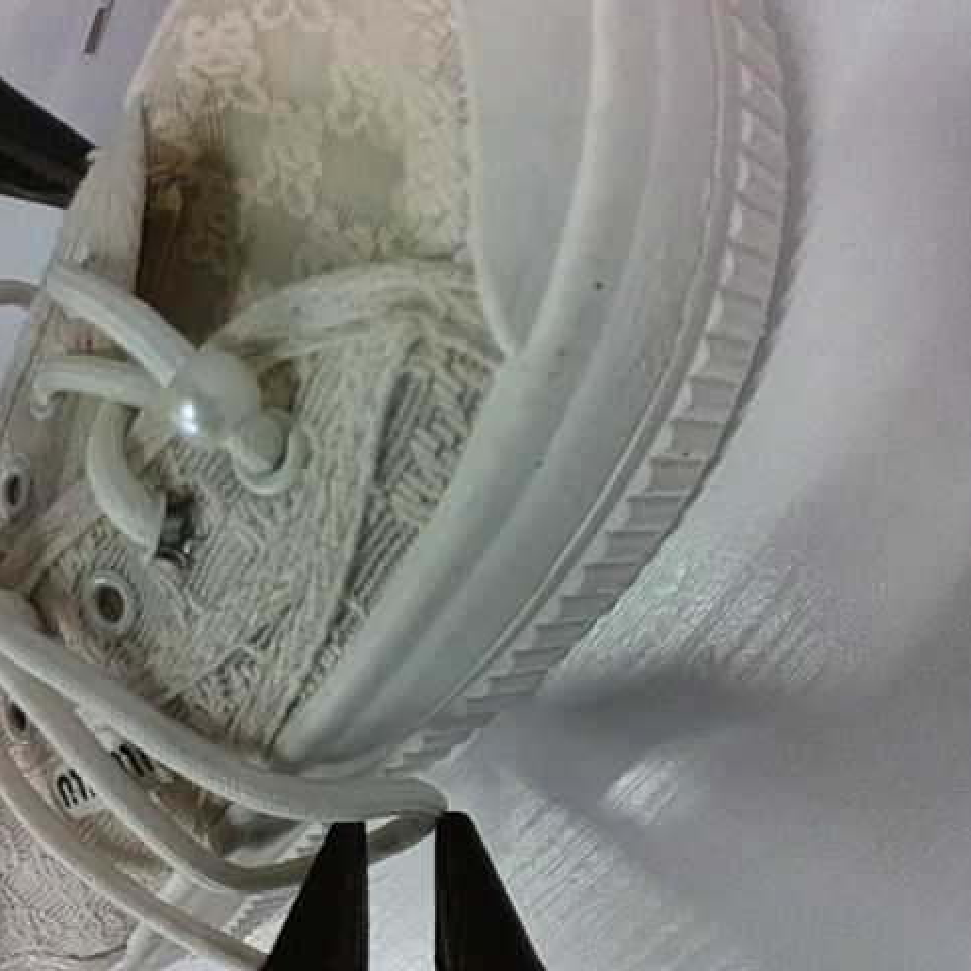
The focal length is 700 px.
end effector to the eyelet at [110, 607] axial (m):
0.006
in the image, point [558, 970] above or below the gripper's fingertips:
below
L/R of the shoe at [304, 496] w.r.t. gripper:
left
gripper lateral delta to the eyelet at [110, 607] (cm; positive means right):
-4.0
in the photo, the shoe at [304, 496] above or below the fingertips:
above
